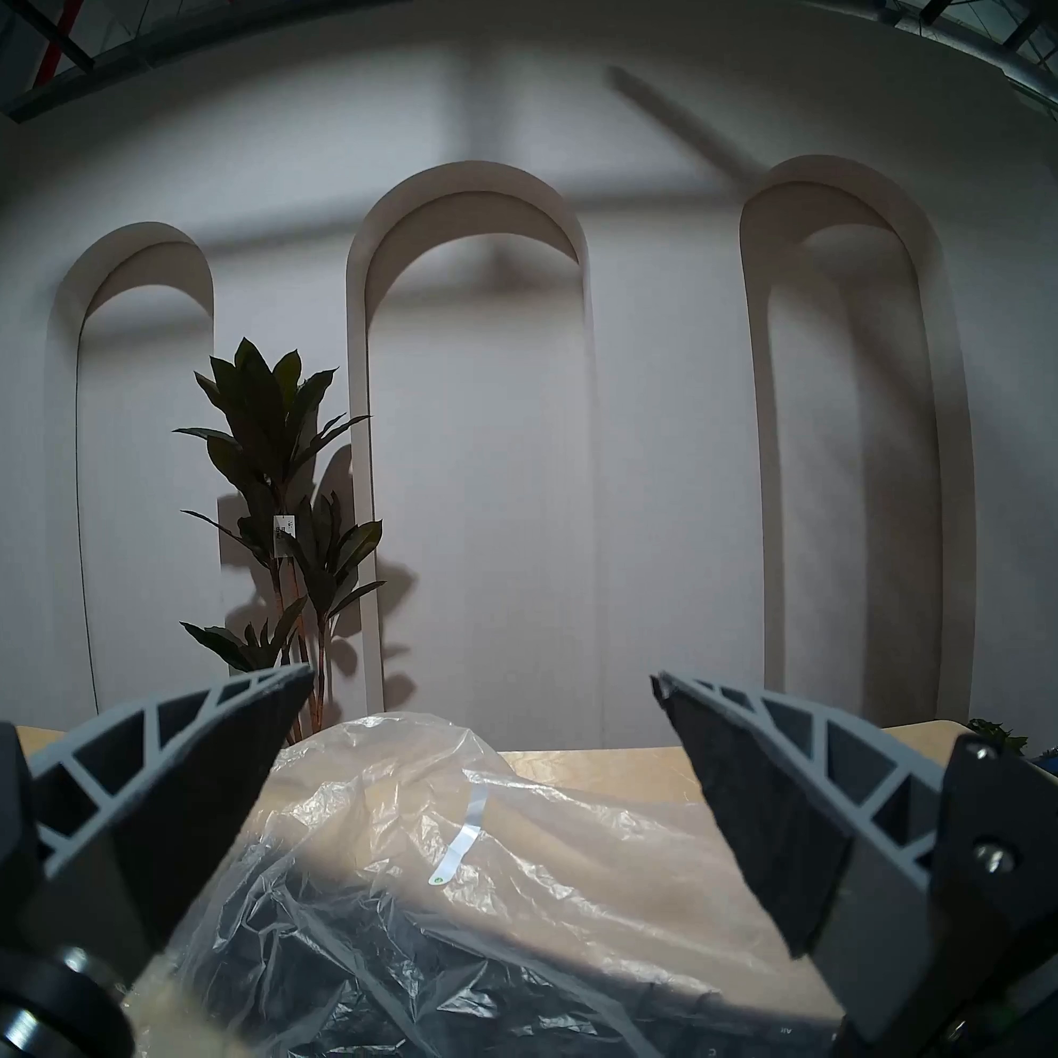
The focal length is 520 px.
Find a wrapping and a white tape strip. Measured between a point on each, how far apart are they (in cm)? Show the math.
Wrapping: pixel (364, 802), depth ~ 30.6 cm
White tape strip: pixel (469, 832), depth ~ 29.7 cm
Gap in the image plane ~ 6.6 cm
Depth gap = 30.6 - 29.7 = 0.9 cm
Total distance = sqrt(gap in the image plane**2 + depth gap**2) = sqrt(6.6**2 + 0.9**2) = 6.7 cm
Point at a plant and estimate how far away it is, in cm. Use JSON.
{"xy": [274, 439], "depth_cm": 145.4}
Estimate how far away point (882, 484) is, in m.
1.684
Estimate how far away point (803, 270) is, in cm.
169.1
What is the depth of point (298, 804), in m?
0.294
